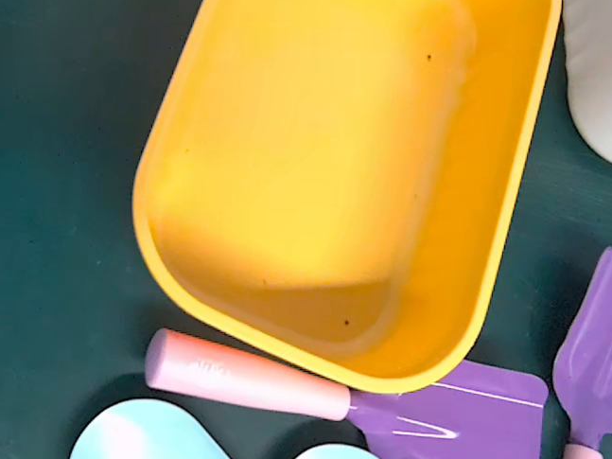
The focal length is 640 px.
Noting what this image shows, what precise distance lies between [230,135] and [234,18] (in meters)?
0.061

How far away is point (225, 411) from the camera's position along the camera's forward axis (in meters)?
0.317

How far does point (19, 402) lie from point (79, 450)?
3.6 centimetres

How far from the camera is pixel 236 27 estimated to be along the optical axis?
33.5 cm

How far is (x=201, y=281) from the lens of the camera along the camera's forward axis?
0.317 m

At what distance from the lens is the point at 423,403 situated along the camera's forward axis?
1.108 ft

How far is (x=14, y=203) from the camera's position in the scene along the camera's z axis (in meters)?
0.291

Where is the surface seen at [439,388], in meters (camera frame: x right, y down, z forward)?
(0.061, 0.072, 0.340)

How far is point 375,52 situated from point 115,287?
18.7cm

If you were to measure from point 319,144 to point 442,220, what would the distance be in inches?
2.86

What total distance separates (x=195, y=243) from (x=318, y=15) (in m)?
0.138

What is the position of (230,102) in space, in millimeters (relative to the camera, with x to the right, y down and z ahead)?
(-43, -63, 330)

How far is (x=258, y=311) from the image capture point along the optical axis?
32.4 cm

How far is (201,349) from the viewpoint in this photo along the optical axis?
0.947ft

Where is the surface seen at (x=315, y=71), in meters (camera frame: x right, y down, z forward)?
(0.002, -0.081, 0.348)

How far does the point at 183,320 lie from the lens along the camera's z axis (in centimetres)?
31.3

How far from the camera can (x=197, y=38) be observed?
263 millimetres
